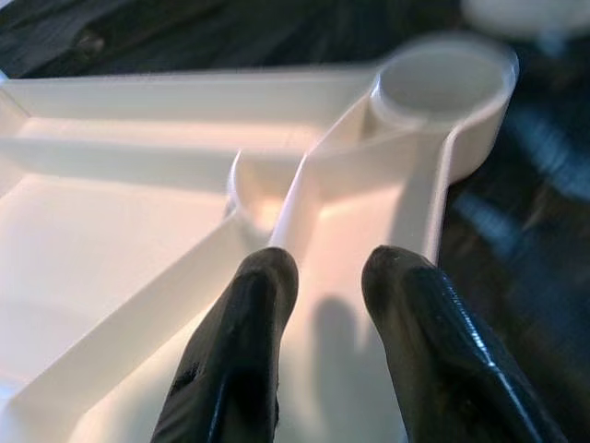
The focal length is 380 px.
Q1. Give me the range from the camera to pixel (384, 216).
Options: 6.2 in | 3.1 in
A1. 6.2 in

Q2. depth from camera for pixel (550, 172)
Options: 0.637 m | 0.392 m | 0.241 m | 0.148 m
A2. 0.148 m

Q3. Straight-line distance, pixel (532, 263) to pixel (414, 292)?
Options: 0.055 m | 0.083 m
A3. 0.083 m

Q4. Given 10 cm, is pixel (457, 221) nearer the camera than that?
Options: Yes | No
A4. No

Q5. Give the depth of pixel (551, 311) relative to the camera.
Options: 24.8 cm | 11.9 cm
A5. 11.9 cm

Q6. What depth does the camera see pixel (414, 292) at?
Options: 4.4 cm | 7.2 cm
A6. 7.2 cm

